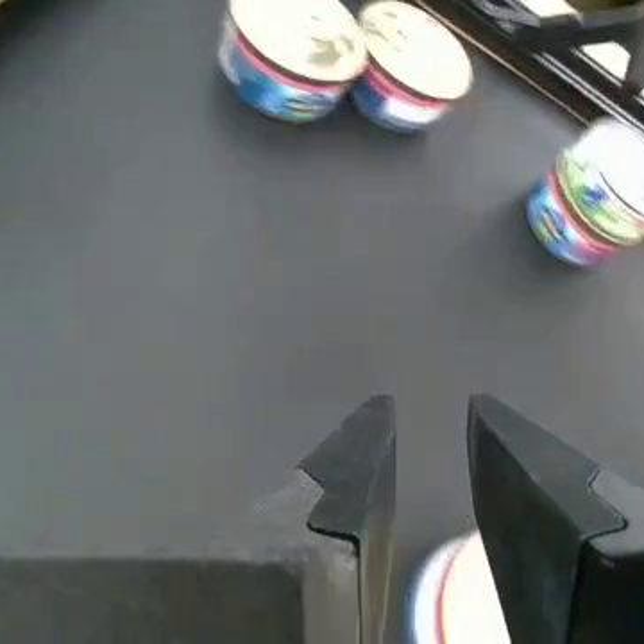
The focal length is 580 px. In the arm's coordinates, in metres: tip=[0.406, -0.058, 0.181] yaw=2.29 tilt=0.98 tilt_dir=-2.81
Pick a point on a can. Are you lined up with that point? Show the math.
Can: at (426, 591)
Where the gripper would land, going straight down: (194, 559)
Gap right in the image ~ 0.101 m
Gap up in the image ~ -0.010 m
Image right, in the arm's axes = (cos(yaw), sin(yaw)) = (cos(2.29), sin(2.29)) = (-0.659, 0.752)
Image up, in the arm's axes = (-sin(yaw), cos(yaw)) = (-0.752, -0.659)
Move = gap right * image right + gap up * image up = 0.101 * (-0.659, 0.752) + (-0.010) * (-0.752, -0.659) = (-0.059, 0.083) m
Goal = tip + move = (0.406, -0.058) + (-0.059, 0.083) = (0.347, 0.025) m
Distance to move = sqrt((-0.059)**2 + 0.083**2) = 0.102 m
Lined up (within 0.02 m)? 0.102 >= 0.02, so no
